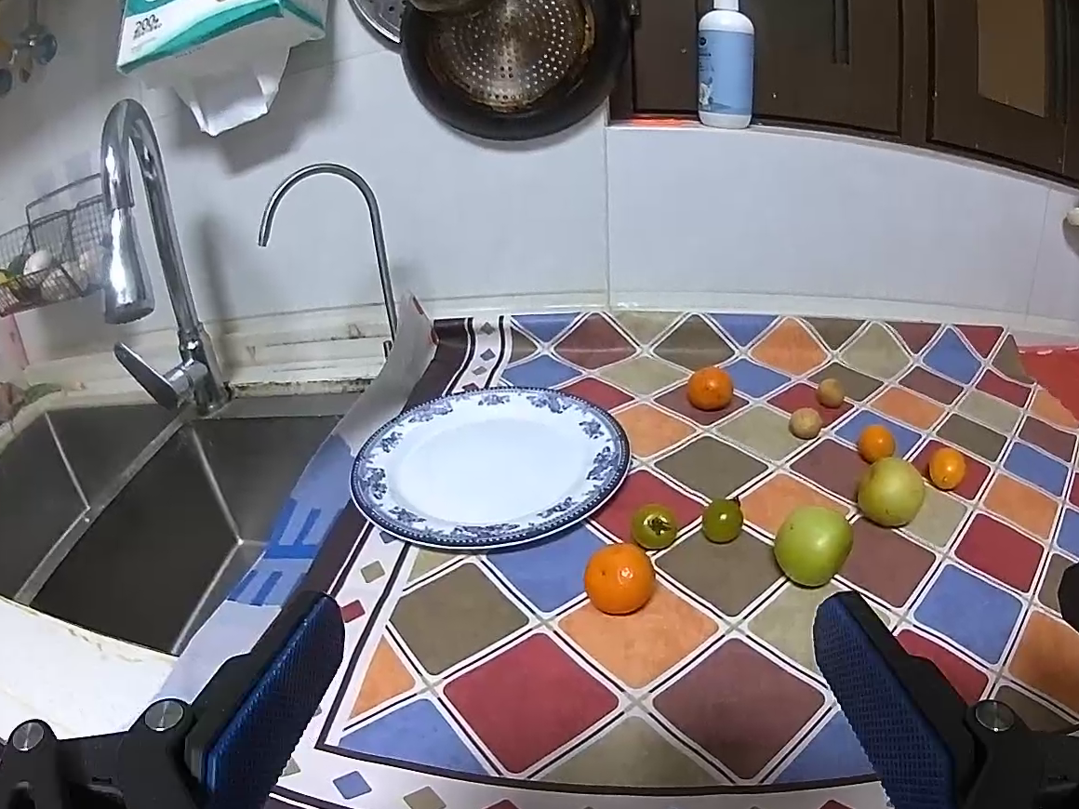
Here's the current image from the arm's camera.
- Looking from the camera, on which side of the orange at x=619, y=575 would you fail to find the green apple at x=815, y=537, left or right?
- Left
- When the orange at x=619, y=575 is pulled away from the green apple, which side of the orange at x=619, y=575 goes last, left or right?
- Right
